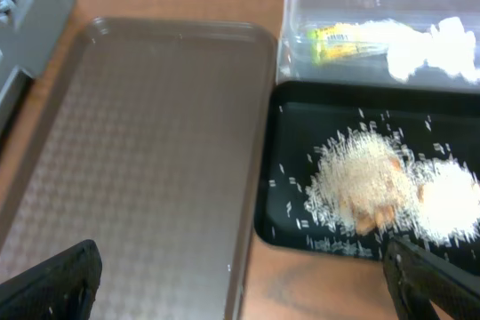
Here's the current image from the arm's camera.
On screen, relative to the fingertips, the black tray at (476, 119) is higher.
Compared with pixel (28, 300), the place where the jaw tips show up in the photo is higher.
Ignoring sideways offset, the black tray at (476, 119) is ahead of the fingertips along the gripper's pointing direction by 24.7 cm.
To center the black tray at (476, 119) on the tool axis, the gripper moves 27.5 cm right and 2.4 cm down.
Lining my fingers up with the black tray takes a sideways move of 27.5 cm right.
